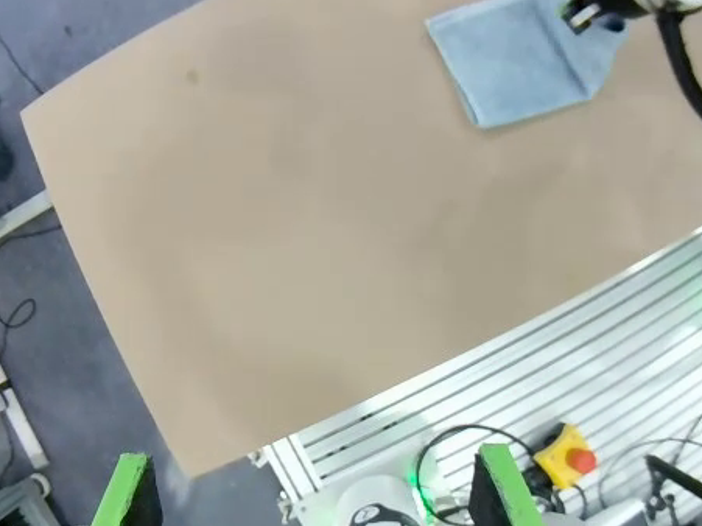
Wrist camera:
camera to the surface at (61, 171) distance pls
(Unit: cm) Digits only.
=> 73.0
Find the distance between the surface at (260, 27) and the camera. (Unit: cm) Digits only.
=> 73.5
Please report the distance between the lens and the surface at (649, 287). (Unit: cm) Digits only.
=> 87.2
